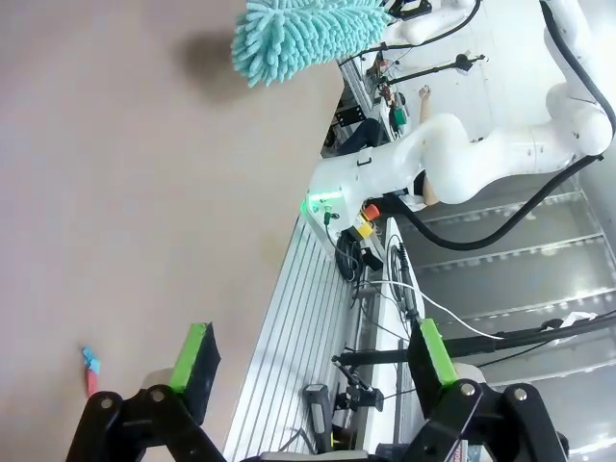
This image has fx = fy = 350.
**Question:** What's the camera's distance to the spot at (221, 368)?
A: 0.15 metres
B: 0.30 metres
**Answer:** B

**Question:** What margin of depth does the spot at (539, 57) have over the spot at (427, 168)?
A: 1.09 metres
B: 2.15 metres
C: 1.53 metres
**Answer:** C

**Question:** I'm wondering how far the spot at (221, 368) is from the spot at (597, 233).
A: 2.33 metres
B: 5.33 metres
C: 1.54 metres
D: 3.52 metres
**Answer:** D

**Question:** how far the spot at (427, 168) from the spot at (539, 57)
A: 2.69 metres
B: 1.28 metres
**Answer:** A

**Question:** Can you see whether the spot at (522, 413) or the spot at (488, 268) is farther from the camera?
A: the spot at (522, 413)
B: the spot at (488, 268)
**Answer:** B

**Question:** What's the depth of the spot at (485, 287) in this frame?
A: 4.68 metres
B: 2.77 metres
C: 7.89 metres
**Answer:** B

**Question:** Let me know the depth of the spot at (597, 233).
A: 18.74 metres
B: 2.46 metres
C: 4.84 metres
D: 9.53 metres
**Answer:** B

